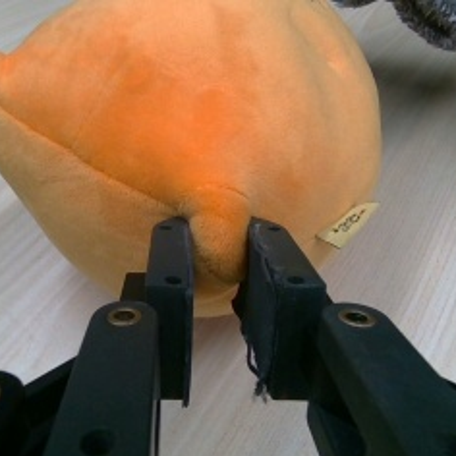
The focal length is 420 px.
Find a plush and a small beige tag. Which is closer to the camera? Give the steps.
Plush: at (167, 109), depth ~ 9.2 cm
Small beige tag: at (341, 232), depth ~ 11.9 cm
Depths: 9.2 < 11.9
Closer to the camera: plush
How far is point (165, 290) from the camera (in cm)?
7.2
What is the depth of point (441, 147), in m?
0.233
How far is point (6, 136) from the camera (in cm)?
10.7
